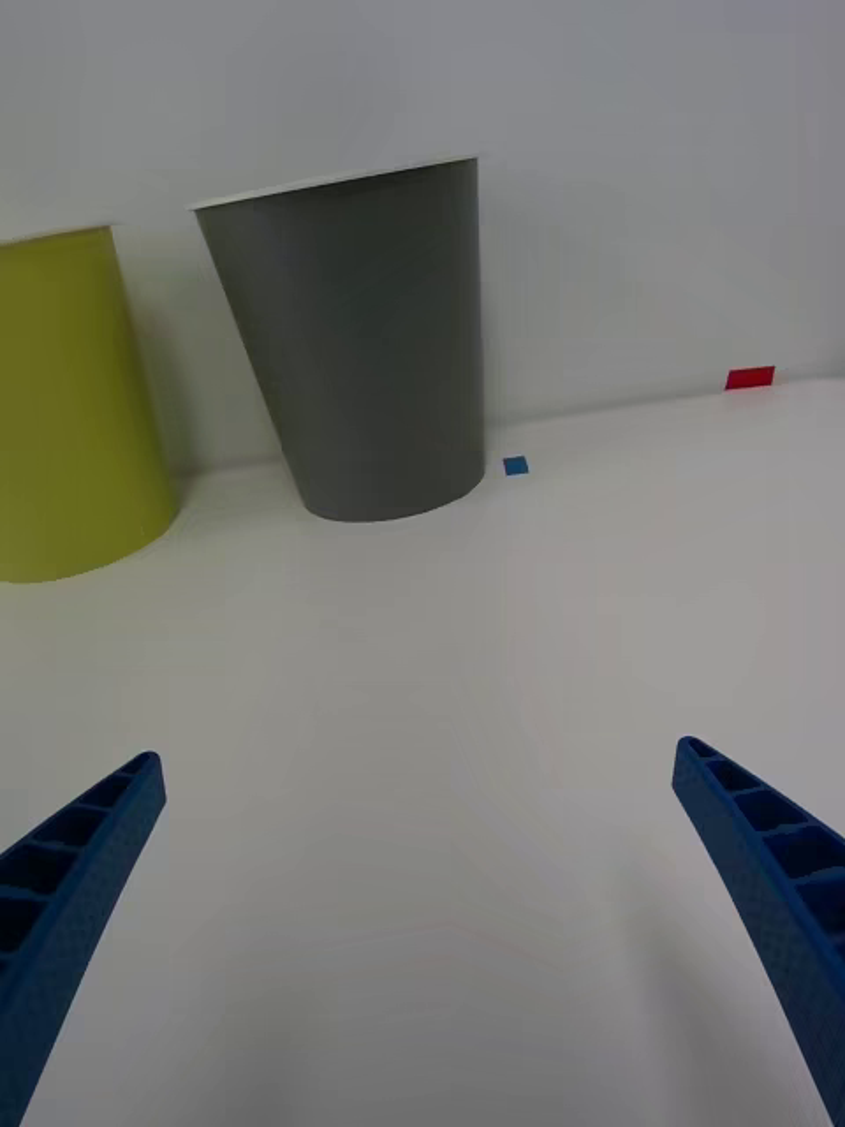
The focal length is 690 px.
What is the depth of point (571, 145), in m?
0.55
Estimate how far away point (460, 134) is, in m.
0.54
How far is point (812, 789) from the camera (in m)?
0.26
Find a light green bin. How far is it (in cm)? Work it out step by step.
Position in the image: (69, 423)
Opposite edges: (89, 229), (89, 571)
Size in the image = 571 - 229 = 342 px
Real size ≈ 24.2 cm
Distance from the camera = focal length · real size / size in the image = 690 · 24.2 / 342 = 48.8 cm
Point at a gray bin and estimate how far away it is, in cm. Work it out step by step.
Position in the image: (361, 337)
Opposite edges: (334, 179), (389, 520)
Size in the image = √((389 - 334)² + (520 - 179)²) = 345 px
Real size ≈ 23.0 cm
Distance from the camera = focal length · real size / size in the image = 690 · 23.0 / 345 = 46.0 cm
